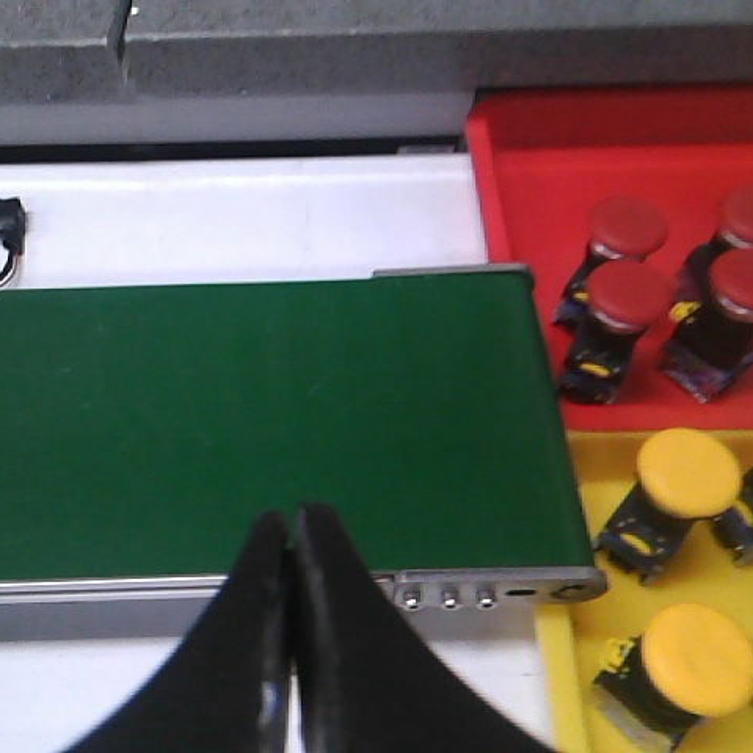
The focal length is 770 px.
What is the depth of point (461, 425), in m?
0.330
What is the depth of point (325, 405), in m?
0.339
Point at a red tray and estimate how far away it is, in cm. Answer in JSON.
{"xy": [552, 152], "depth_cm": 52.1}
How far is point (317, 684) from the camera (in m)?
0.073
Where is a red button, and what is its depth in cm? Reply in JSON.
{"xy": [629, 226], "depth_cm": 38.0}
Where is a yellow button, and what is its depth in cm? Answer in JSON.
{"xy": [698, 659], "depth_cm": 26.4}
